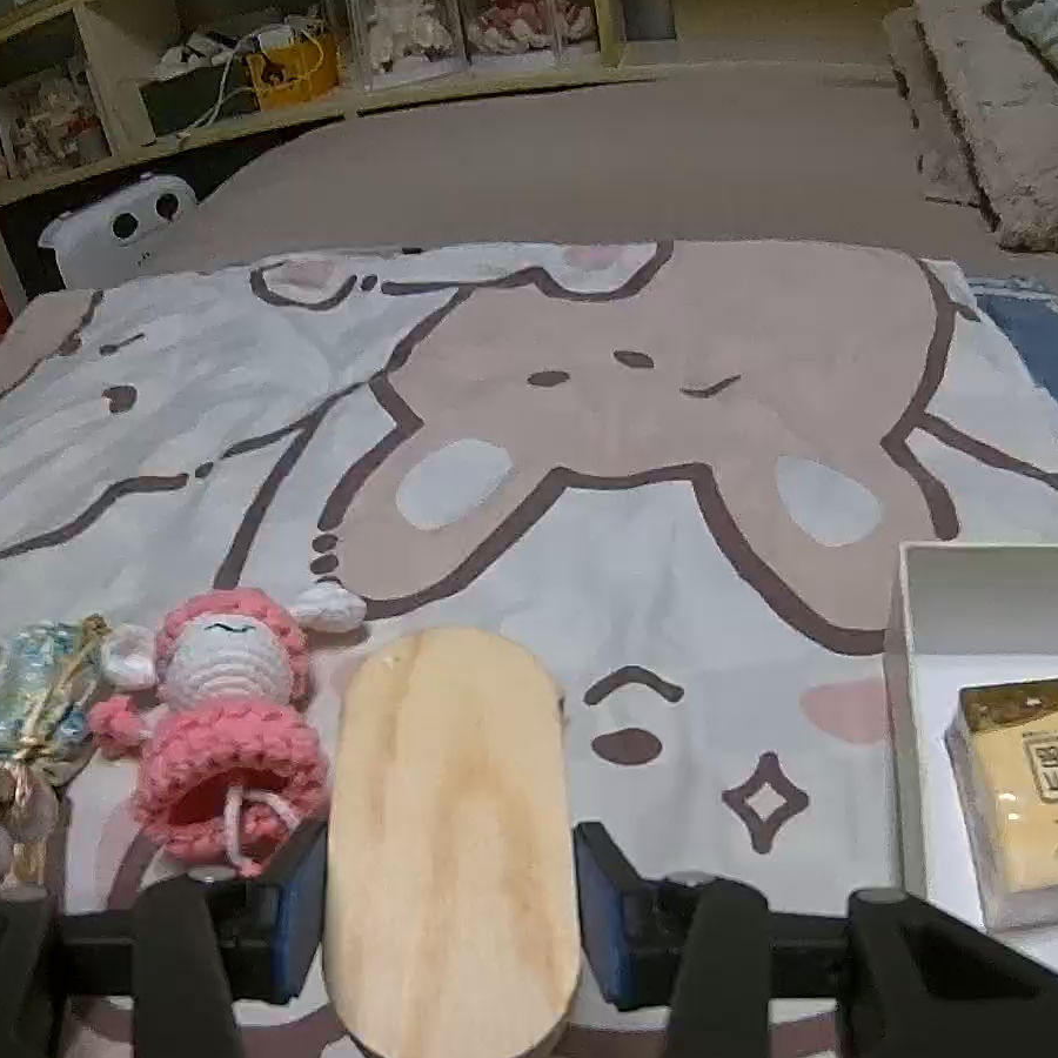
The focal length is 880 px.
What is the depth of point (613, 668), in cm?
31.7
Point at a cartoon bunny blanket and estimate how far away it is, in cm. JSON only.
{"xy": [558, 421], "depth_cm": 42.6}
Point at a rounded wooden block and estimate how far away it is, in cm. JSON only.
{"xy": [449, 844], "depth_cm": 13.0}
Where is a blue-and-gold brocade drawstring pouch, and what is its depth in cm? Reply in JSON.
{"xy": [24, 703], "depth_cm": 31.1}
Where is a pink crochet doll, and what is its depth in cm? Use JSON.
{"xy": [229, 727], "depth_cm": 25.1}
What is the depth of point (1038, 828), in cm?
20.1
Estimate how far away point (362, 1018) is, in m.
0.111
